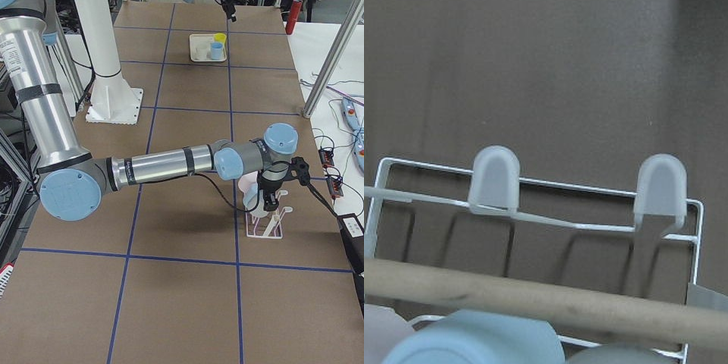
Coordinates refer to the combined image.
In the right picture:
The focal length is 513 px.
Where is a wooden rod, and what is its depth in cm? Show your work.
Position in the image: (514, 296)
Opposite edges: (487, 311), (493, 276)
Size in pixels = √((493 − 487)² + (311 − 276)²) = 36 px
Real size ≈ 1.3 cm
Depth = focal length × real size / size in pixels = 513 × 1.3 / 36 = 18.5 cm
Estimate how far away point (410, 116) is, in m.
0.376
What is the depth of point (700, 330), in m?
0.181
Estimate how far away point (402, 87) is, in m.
0.379
